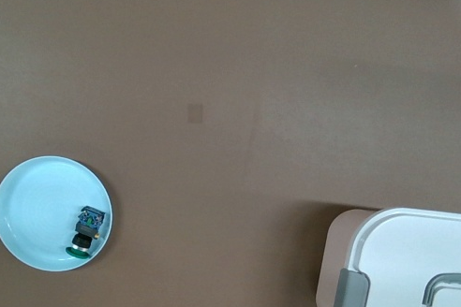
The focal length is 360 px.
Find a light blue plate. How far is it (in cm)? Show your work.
Position in the image: (41, 196)
Endpoints: (52, 156), (52, 270)
Size in the image = 270 - 156 = 114 px
Physical size ≈ 18.2 cm
Distance = focal length × physical size / size in the image = 360 × 18.2 / 114 = 57.5 cm
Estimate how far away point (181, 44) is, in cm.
55.0
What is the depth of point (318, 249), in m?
0.61
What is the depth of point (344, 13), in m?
0.55
